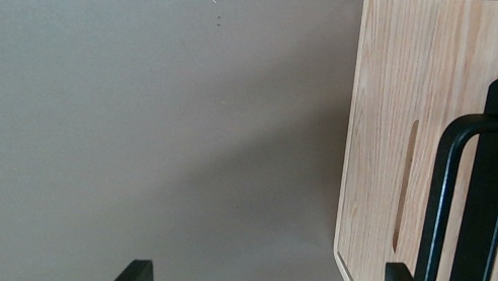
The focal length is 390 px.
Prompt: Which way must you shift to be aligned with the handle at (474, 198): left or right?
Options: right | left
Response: right

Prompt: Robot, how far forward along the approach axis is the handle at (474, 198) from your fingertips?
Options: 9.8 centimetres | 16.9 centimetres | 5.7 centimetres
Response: 5.7 centimetres

